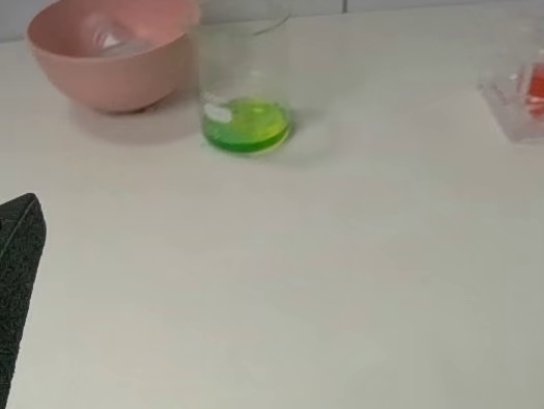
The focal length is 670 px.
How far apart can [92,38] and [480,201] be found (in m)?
0.374

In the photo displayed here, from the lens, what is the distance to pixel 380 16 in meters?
0.685

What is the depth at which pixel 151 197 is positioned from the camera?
1.632 ft

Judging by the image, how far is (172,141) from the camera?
1.799ft

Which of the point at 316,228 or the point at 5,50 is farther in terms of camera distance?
the point at 5,50

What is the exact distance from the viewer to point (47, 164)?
534 millimetres

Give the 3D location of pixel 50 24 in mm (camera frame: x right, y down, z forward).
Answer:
(-192, -155, 580)

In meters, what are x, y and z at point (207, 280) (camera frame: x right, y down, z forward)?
(-0.042, 0.050, 0.433)

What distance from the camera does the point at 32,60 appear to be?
65.9 centimetres

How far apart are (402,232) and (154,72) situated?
0.241 m

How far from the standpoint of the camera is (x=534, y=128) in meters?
0.531

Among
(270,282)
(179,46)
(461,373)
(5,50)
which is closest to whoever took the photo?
(461,373)

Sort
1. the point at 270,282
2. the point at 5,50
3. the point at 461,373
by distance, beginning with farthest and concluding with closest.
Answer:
the point at 5,50, the point at 270,282, the point at 461,373

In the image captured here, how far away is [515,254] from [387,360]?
12.3cm

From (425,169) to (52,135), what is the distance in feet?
1.009

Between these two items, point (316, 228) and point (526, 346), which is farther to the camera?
point (316, 228)

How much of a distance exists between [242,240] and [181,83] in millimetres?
217

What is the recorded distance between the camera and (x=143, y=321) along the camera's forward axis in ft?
1.343

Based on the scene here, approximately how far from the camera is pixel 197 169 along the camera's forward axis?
519 mm

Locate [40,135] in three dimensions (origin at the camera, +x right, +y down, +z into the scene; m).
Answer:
(-0.195, -0.058, 0.564)

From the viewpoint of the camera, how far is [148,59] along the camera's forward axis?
533 millimetres

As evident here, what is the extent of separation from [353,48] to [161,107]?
194 mm
